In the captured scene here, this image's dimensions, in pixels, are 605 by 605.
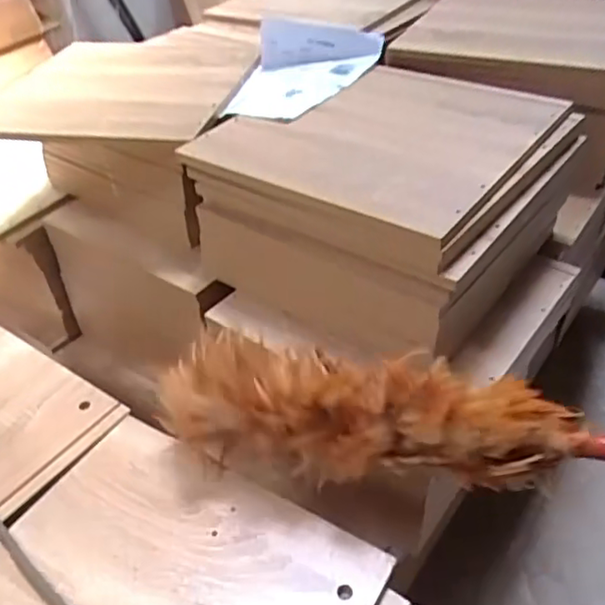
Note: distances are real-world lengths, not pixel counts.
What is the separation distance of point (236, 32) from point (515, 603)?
4.242 feet

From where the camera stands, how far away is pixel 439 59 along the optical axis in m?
1.062

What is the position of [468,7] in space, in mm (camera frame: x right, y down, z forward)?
(317, -564, 1191)

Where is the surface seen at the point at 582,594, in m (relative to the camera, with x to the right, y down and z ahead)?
(0.544, 0.568, 1.214)

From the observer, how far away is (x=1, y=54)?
1.812m

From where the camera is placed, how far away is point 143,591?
605 mm

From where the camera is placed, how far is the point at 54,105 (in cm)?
98.4

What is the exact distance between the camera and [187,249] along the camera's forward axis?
112.2 centimetres

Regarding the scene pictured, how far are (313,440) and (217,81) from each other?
0.681m

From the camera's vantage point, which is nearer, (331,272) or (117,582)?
(117,582)

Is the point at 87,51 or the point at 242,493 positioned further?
the point at 87,51

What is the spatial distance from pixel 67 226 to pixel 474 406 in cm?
83.4

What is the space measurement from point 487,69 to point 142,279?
2.155 ft

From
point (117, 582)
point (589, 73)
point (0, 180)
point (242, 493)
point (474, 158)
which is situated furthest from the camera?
point (0, 180)

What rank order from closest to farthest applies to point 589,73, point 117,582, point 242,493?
1. point 117,582
2. point 242,493
3. point 589,73

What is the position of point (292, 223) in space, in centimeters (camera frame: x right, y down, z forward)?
(-1.2, -9.9, 78.8)

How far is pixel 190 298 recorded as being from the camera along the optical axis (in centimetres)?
97.0

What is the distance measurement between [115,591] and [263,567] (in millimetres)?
145

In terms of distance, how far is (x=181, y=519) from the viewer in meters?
0.665

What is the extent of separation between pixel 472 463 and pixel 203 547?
286 millimetres

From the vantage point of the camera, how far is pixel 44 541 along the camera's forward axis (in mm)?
653

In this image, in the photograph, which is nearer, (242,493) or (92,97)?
(242,493)

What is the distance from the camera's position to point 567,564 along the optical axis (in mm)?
1234
